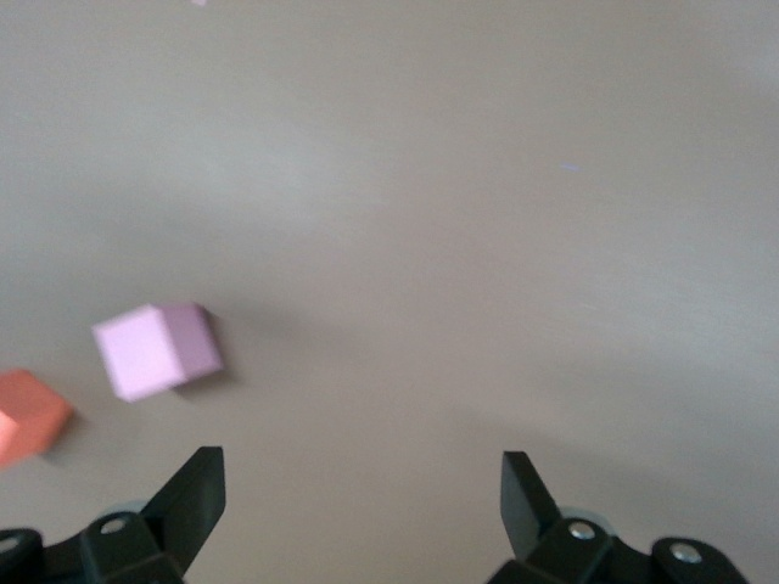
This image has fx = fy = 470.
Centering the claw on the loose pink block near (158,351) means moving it 179 mm to the left and 0 mm up.
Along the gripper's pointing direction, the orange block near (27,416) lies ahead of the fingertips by 248 mm.
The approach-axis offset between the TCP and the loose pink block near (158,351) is 214 mm.
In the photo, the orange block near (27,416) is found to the left of the gripper.
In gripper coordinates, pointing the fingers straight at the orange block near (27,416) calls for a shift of 317 mm to the left and 66 mm down.
